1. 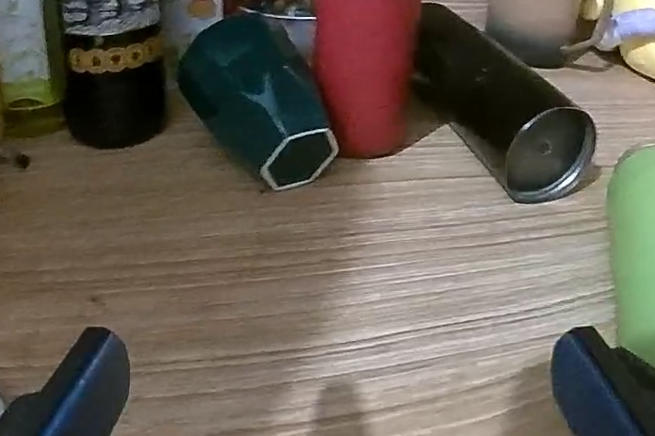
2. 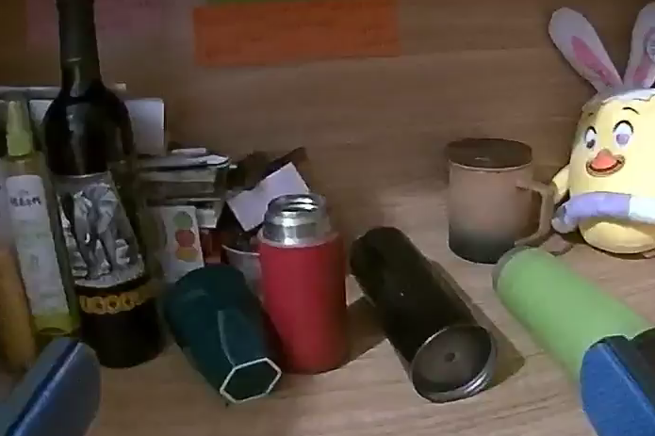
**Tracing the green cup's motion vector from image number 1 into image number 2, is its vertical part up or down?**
Down.

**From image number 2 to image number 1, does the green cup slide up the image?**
Yes.

